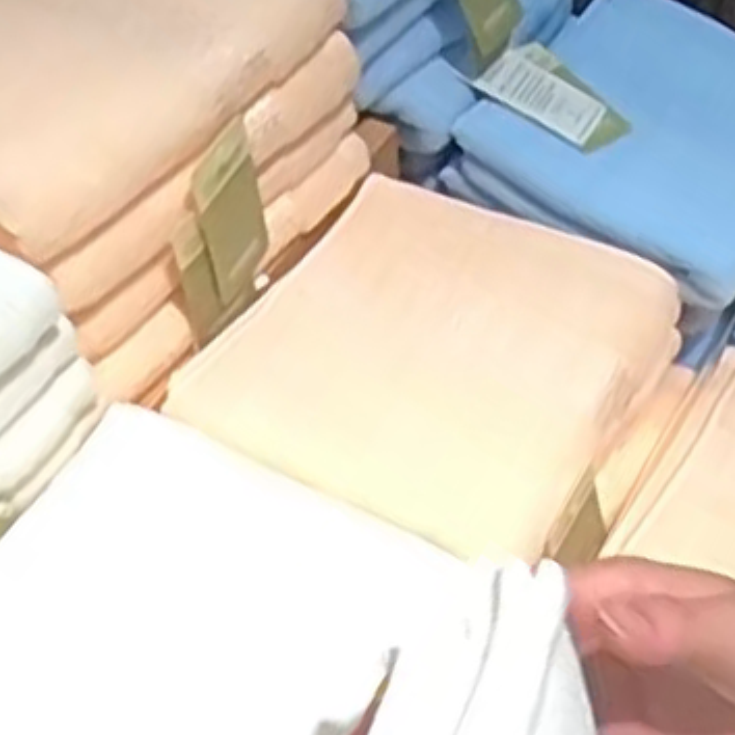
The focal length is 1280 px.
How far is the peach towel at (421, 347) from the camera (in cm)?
55.3
